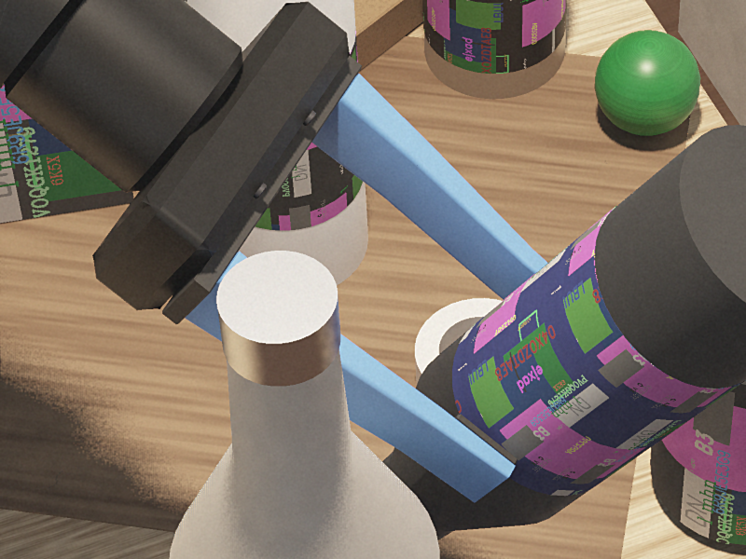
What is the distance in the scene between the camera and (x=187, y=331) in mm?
1054

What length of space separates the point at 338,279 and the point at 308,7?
0.272m

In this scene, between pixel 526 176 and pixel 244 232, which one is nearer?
pixel 244 232

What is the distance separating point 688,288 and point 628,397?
0.048m

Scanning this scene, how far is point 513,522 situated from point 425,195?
10.2 centimetres

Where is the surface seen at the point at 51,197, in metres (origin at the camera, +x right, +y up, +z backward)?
(-0.129, 0.033, -1.087)

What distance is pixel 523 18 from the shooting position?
109.5 cm

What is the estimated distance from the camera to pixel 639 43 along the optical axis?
1086mm

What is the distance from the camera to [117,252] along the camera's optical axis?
761 millimetres

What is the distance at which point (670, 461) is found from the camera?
96.3cm

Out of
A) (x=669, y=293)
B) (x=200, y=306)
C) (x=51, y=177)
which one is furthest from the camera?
(x=51, y=177)

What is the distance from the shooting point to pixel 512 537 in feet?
3.233

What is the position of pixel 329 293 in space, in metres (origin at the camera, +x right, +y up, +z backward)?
(-0.011, -0.004, -0.671)

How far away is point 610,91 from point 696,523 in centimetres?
20.0

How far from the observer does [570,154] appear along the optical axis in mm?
1106

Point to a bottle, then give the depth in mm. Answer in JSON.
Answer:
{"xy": [602, 344], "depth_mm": 738}

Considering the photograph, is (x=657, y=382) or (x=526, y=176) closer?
(x=657, y=382)

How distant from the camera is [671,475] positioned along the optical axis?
96.8 cm
